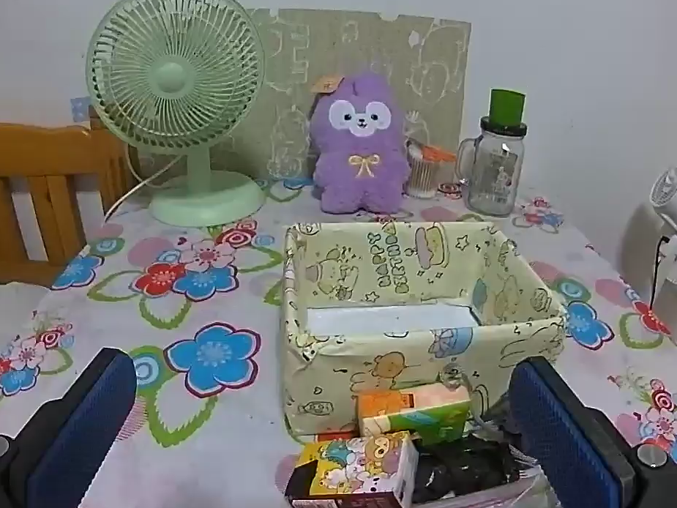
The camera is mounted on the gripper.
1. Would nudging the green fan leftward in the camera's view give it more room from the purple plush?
yes
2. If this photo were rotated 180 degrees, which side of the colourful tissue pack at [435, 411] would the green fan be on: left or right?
right
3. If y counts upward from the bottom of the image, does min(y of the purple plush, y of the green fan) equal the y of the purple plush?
yes
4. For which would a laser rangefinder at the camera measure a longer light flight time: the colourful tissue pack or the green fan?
the green fan
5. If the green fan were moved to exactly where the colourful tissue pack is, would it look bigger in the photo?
yes
